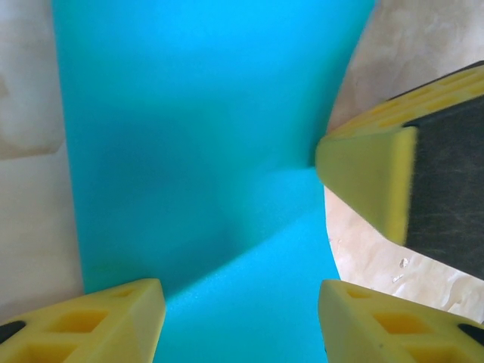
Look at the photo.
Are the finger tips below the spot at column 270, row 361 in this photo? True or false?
False.
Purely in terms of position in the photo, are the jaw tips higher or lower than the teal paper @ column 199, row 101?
Lower.
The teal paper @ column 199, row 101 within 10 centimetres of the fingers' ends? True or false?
True.
